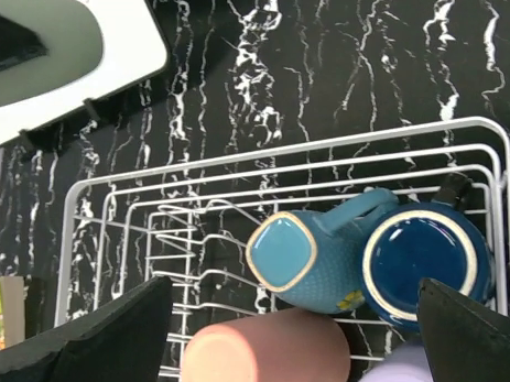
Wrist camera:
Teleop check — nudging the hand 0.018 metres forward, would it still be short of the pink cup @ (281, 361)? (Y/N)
Y.

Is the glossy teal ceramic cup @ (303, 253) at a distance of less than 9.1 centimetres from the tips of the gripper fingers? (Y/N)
N.

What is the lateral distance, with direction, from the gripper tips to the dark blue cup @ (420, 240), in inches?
Best guess: 3.2 inches right.

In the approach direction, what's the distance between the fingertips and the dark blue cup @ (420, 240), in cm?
9.1 centimetres more.

